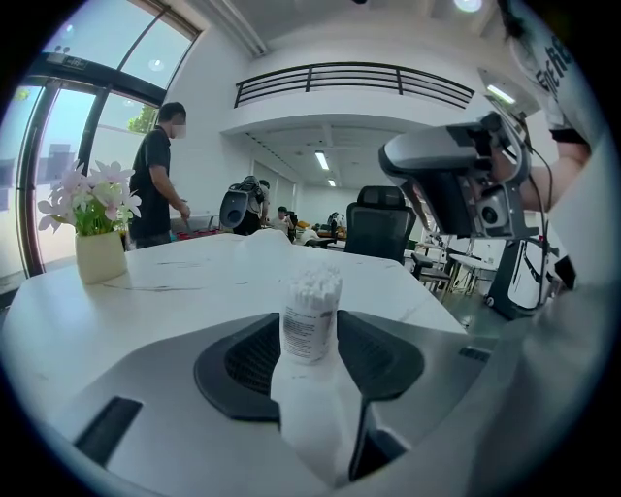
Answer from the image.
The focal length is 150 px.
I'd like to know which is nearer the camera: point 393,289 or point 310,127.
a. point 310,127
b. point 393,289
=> b. point 393,289
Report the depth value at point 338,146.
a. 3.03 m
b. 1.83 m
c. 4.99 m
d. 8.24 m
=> a. 3.03 m
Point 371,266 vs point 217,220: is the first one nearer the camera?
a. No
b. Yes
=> b. Yes
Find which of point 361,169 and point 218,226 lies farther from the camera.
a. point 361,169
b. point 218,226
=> a. point 361,169
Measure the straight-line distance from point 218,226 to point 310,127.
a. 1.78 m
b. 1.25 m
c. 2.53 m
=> c. 2.53 m
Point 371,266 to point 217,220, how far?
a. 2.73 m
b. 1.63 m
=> a. 2.73 m
